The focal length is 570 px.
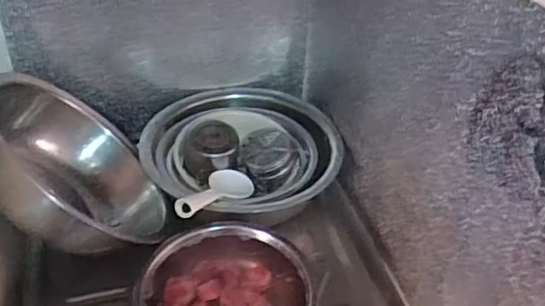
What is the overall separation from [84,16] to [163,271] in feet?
1.498

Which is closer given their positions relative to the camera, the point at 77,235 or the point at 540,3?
the point at 540,3

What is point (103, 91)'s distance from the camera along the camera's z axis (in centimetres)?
105.5

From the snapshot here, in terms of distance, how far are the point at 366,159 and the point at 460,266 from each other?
280mm

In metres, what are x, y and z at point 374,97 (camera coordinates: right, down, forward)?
(0.154, -0.084, 0.858)

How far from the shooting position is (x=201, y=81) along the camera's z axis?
3.619 ft

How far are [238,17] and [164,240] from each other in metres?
0.447

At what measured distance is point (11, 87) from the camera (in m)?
0.815

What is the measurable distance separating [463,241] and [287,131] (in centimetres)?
44.3

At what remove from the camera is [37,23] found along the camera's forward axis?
3.117ft

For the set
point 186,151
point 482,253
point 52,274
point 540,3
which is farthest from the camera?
point 186,151

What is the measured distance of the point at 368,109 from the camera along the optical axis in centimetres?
88.6

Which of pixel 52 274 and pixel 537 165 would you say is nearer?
pixel 537 165

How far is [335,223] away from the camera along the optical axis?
1.017 m

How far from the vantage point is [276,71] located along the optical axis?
1.160 metres

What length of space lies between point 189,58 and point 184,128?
0.148 metres

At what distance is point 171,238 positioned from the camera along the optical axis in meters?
0.811

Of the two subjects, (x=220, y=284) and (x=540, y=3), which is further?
(x=220, y=284)

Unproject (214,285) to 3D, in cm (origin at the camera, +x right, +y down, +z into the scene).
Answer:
(-8.2, 18.9, 80.8)

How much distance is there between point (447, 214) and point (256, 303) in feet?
0.917

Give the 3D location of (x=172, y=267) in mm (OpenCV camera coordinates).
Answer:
(-148, 170, 842)

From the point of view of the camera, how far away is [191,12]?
101.0cm

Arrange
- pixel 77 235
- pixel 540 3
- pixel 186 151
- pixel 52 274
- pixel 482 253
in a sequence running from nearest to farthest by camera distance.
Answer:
1. pixel 540 3
2. pixel 482 253
3. pixel 77 235
4. pixel 52 274
5. pixel 186 151
